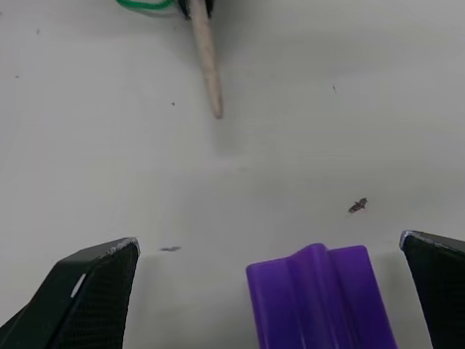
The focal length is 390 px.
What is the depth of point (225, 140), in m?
0.13
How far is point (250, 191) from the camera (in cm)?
12.0
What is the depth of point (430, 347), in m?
0.10
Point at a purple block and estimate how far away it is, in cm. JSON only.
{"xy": [320, 308], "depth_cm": 8.6}
